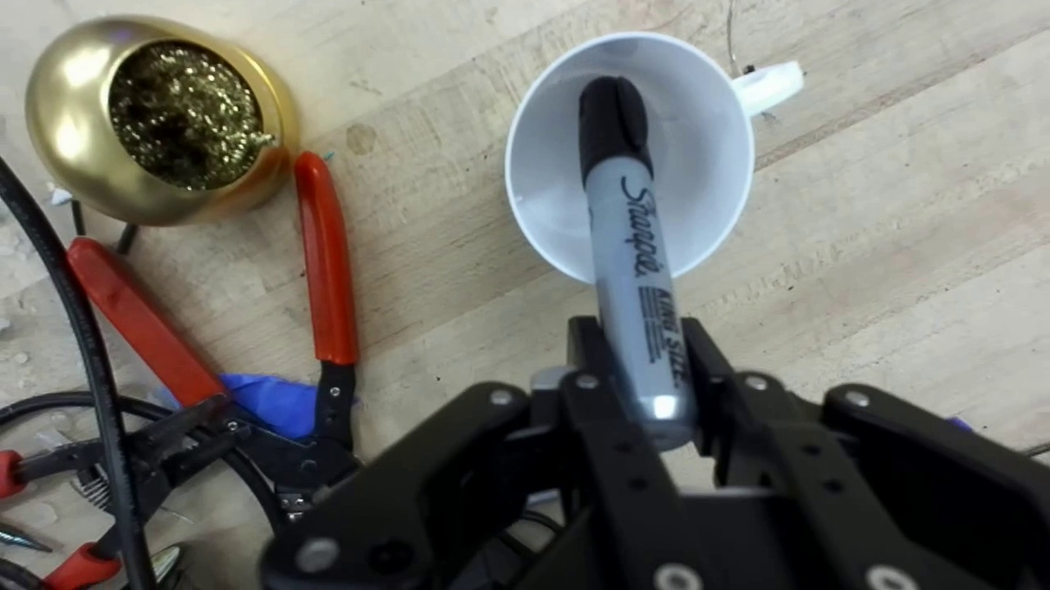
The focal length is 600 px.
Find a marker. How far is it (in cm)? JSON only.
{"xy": [636, 238], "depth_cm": 16.9}
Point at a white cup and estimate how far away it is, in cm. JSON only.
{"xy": [705, 156], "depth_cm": 19.3}
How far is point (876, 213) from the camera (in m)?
0.269
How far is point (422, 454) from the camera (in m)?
0.102
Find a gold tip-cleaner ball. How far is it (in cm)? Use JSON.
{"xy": [83, 123], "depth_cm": 17.2}
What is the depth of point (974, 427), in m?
0.302
